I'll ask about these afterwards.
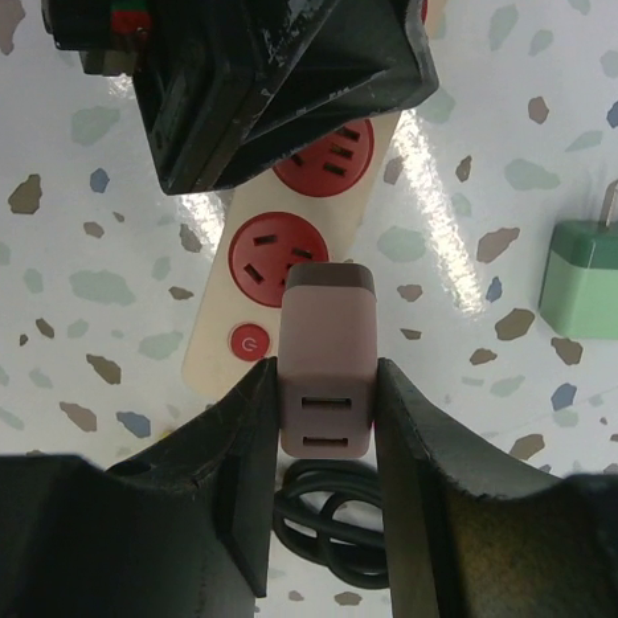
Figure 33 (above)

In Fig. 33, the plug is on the right.
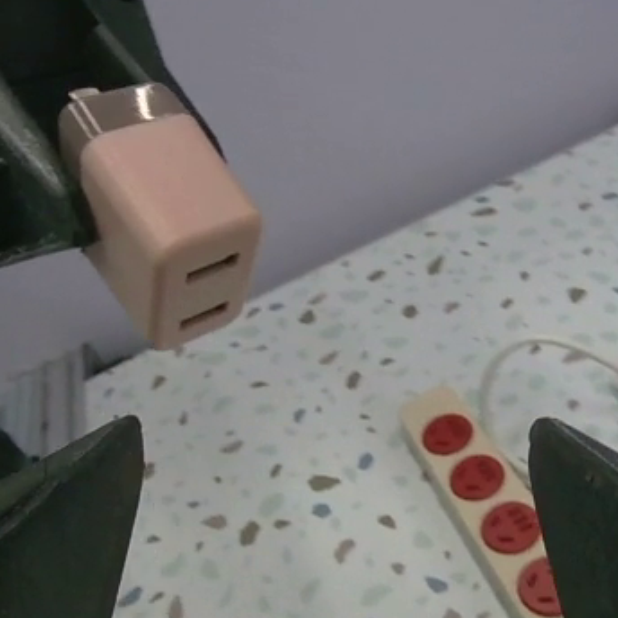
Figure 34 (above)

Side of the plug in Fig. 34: left.
